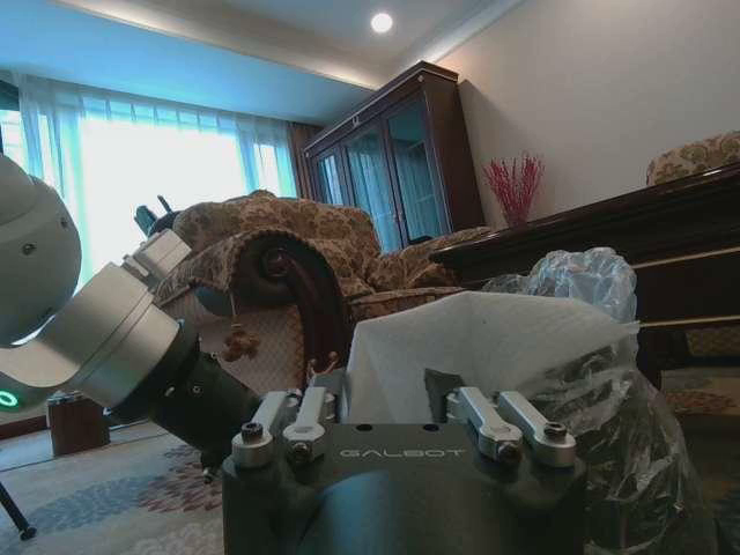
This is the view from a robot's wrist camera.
- the surface at (428, 279) range from camera: 1.73 m
- distant one of the surface at (95, 178), the surface at (690, 115): The surface at (95, 178)
- measured distance the surface at (95, 178) to the surface at (435, 213): 2.48 m
- the surface at (690, 115) to the surface at (428, 279) dist: 1.81 m
- the surface at (494, 119) distance from viewpoint: 3.22 m
- the surface at (435, 213) depth (from camera): 3.23 m
- farther from viewpoint the surface at (60, 260) vs the surface at (439, 59): The surface at (439, 59)
